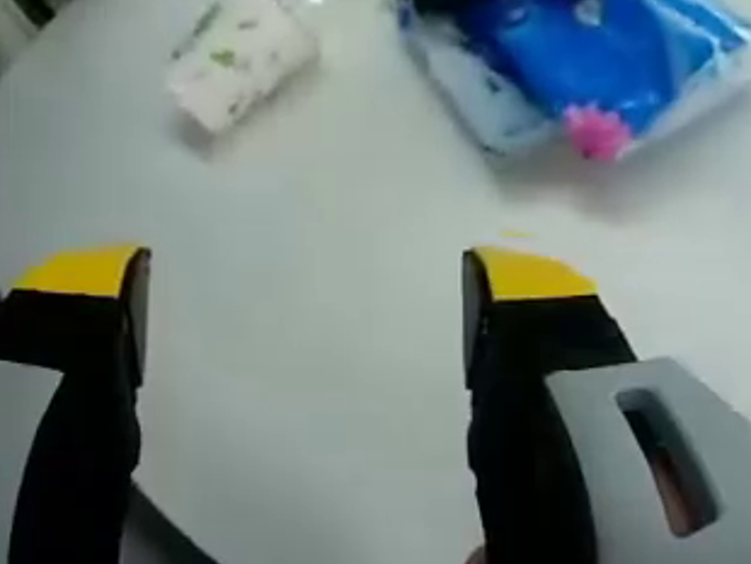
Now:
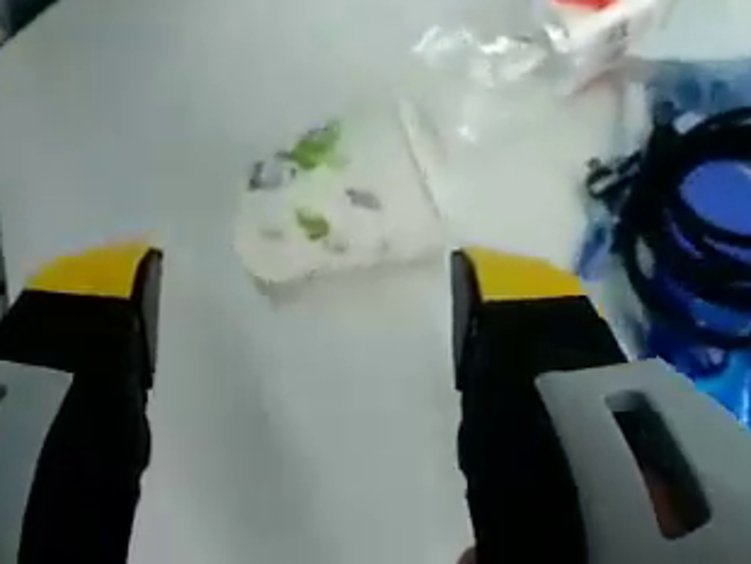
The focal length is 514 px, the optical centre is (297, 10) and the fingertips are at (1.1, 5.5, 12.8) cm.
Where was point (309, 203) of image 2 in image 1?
[216, 45]
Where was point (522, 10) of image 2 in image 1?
out of view
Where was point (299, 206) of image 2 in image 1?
[210, 51]
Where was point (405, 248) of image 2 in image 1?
[287, 54]
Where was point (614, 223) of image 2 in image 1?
[411, 1]
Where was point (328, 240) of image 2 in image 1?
[236, 63]
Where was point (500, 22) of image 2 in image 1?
out of view
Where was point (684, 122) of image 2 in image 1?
out of view
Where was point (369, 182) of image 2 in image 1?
[249, 15]
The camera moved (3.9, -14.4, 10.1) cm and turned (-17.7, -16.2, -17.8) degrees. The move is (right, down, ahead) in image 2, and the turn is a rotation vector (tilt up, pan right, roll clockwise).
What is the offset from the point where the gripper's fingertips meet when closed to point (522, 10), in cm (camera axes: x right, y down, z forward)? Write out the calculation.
Match in image 1: out of view, so can't triangulate
Depth by eye ≈ 20.0 cm
Right of the camera ≈ 9.4 cm
Down from the camera ≈ 0.0 cm
From the fingertips = (right, down, depth) - fingertips = (9.4, 0.0, 20.0) - (1.1, 5.5, 12.8) = (8.3, -5.5, 7.2) cm
Between the fingers? no
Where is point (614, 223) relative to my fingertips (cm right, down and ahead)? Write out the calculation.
Match in image 1: (411, 1)
Lens distortion: too large to triangulate
Depth by eye ≈ 16.5 cm
Right of the camera ≈ 12.7 cm
Down from the camera ≈ 8.6 cm
From the fingertips = (right, down, depth) - fingertips = (12.7, 8.6, 16.5) - (1.1, 5.5, 12.8) = (11.6, 3.1, 3.7) cm
Between the fingers? no
